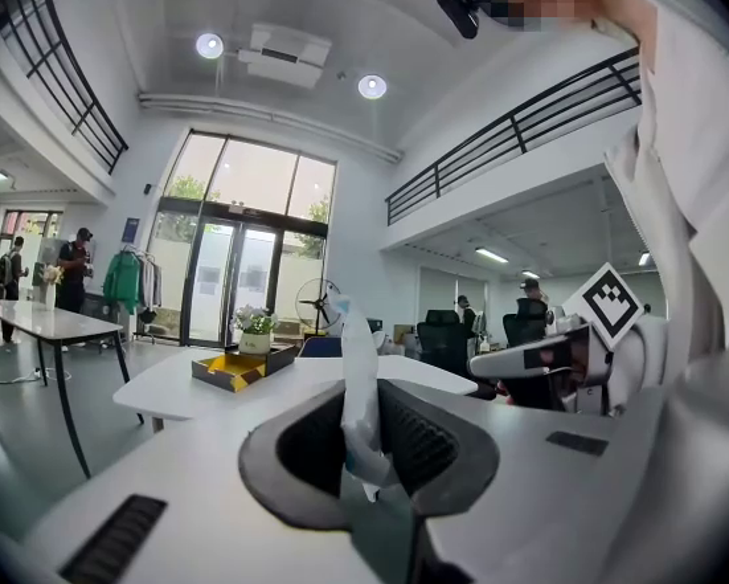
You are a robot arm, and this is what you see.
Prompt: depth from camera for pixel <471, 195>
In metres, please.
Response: Approximately 2.330 metres

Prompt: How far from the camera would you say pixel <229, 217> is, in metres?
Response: Approximately 3.224 metres

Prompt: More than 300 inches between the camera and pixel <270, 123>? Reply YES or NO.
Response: NO

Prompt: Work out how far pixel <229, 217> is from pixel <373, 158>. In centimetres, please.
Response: Approximately 368.5 centimetres

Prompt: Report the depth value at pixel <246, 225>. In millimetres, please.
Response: Approximately 3432 millimetres

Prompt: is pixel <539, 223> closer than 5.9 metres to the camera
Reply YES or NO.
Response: YES

